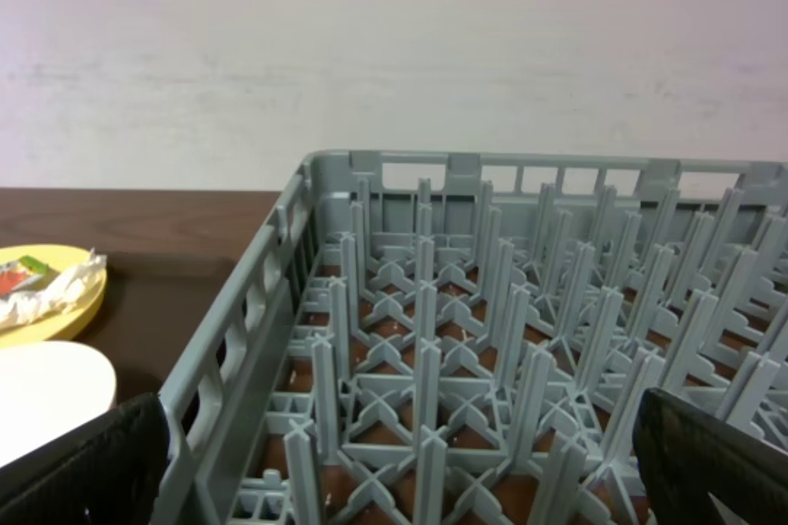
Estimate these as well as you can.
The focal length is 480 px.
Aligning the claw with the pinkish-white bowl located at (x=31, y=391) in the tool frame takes 22cm to the left and 12cm down.
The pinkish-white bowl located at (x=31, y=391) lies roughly 29cm from the fingertips.
